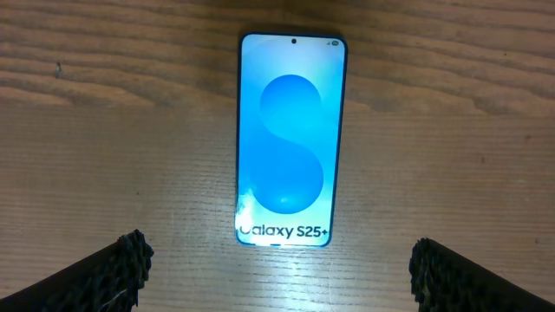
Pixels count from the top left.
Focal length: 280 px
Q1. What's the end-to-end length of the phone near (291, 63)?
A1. 154 mm

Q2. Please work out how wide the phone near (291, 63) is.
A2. 74 mm

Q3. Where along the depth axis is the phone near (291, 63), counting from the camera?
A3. 193 mm

